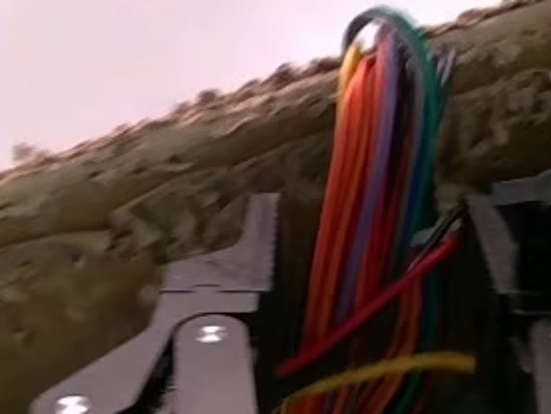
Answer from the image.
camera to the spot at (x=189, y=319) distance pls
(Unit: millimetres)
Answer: Around 127 mm.
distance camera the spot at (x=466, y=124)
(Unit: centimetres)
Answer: Around 18.3 cm.
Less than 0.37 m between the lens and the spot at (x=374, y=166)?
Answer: Yes.
